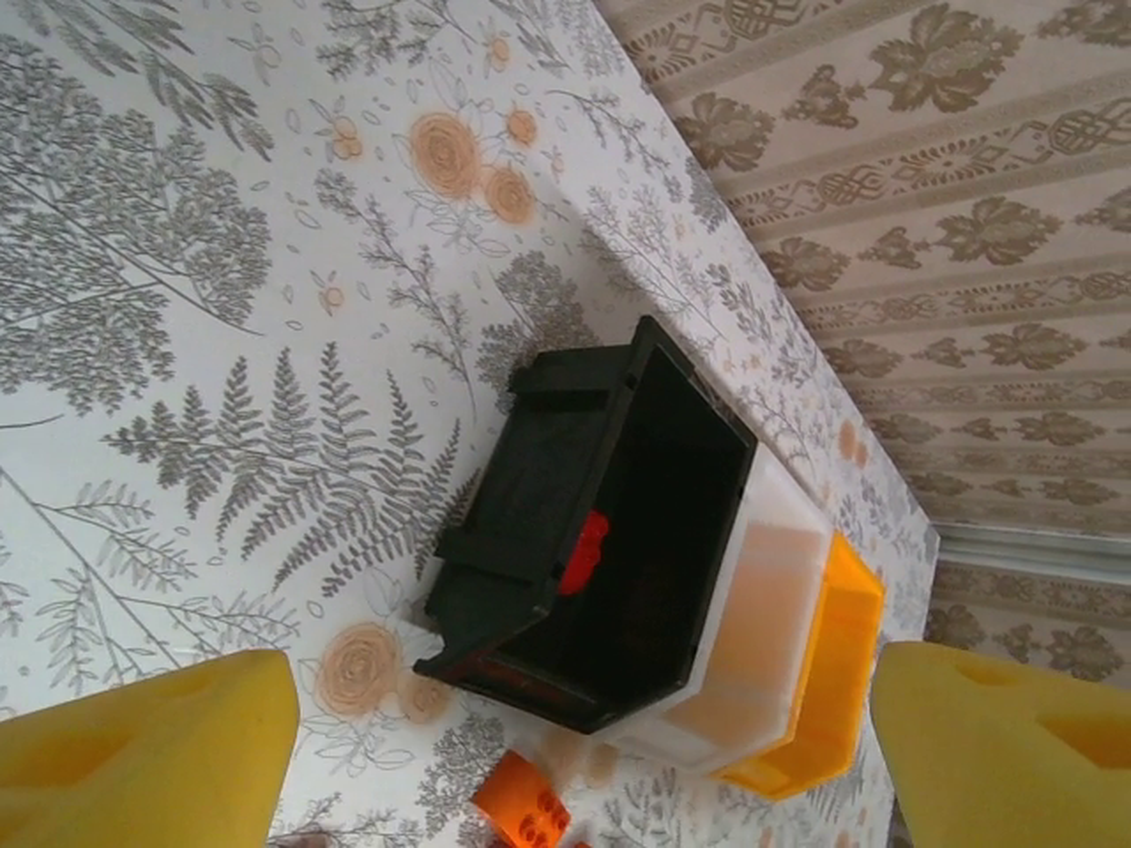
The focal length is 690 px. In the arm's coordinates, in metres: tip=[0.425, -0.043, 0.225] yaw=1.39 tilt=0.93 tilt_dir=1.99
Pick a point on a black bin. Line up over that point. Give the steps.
Black bin: at (614, 431)
Going straight down, the gripper lands at: (131, 541)
Offset right in the picture: about 0.160 m
Offset up in the picture: about 0.035 m
Picture right, in the arm's axes = (cos(yaw), sin(yaw)) = (cos(1.39), sin(1.39)) = (0.180, 0.984)
Picture up, in the arm's axes = (-sin(yaw), cos(yaw)) = (-0.984, 0.180)
Move = offset right * picture right + offset up * picture up = 0.160 * (0.180, 0.984) + 0.035 * (-0.984, 0.180) = (-0.006, 0.164) m
Target = tip + move = (0.425, -0.043) + (-0.006, 0.164) = (0.419, 0.121) m
Distance to move = sqrt((-0.006)^2 + 0.164^2) = 0.164 m
Lined up to begin with (within 0.02 m)? 0.164 >= 0.02, so no
